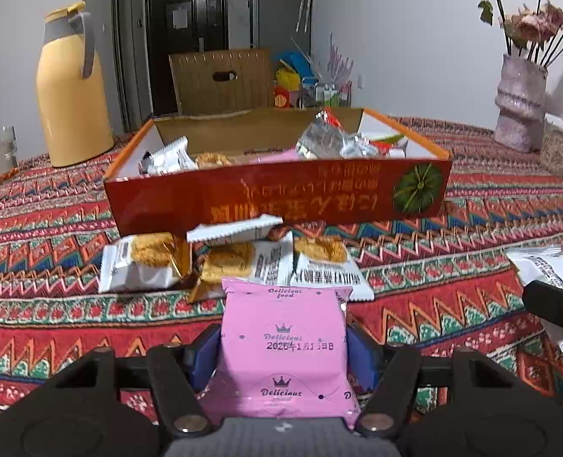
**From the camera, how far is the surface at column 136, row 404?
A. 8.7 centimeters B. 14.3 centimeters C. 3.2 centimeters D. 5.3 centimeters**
B.

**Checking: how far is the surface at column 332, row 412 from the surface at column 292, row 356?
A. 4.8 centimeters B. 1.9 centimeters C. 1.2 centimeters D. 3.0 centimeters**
D.

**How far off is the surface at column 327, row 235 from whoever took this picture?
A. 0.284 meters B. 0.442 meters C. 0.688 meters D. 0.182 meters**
A.

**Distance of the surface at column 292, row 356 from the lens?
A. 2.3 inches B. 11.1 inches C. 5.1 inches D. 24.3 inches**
C.

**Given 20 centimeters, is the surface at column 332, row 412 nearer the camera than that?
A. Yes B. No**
A.

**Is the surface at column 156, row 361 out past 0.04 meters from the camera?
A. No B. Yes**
B.

